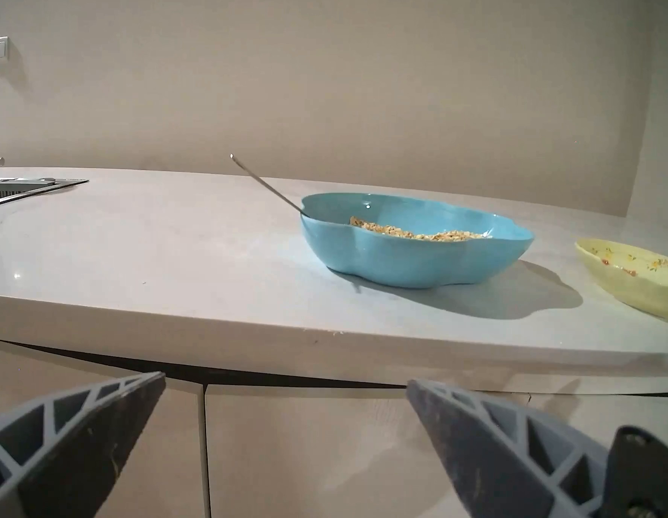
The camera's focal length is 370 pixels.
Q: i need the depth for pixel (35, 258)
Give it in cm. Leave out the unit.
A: 28.4
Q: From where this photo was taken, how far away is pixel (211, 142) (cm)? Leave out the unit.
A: 108.7
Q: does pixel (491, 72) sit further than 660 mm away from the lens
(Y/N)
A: Y
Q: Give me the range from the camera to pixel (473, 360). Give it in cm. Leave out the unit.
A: 24.6
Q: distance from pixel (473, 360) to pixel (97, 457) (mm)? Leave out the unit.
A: 230
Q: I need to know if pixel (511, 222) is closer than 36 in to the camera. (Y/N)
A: Y
